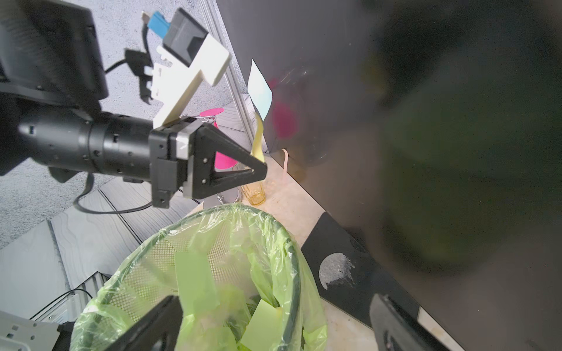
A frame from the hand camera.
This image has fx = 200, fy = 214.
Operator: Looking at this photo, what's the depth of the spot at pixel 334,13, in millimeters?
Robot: roughly 149 mm
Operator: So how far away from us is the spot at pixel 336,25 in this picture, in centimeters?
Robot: roughly 15.2 cm
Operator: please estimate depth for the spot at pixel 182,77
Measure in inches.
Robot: roughly 6.6 in
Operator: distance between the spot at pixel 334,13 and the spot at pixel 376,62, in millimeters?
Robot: roughly 52 mm
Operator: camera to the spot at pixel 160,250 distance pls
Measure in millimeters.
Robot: roughly 278 mm
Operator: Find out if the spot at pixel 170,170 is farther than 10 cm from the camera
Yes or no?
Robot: yes
